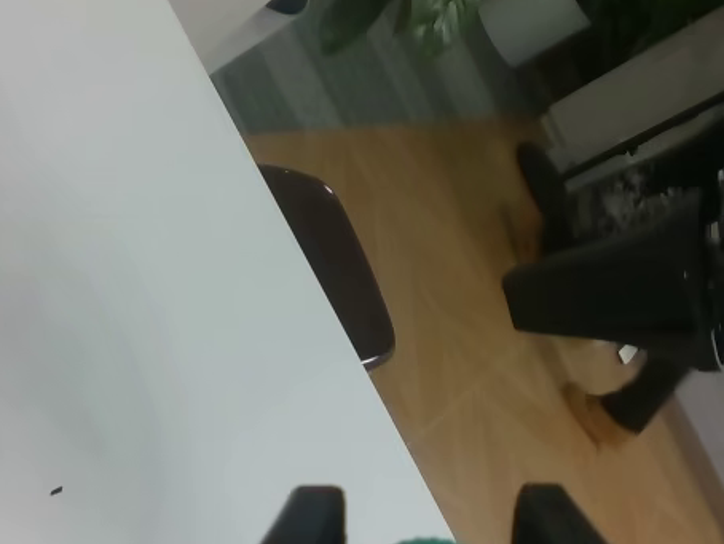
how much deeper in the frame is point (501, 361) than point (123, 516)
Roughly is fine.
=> approximately 93 inches
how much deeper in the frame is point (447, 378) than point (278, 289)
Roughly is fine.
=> approximately 75 inches
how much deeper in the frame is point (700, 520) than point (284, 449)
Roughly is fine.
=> approximately 121 inches
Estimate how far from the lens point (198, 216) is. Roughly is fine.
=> approximately 20 inches
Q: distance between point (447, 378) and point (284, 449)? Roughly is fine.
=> approximately 78 inches
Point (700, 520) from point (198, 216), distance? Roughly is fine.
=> approximately 137 inches
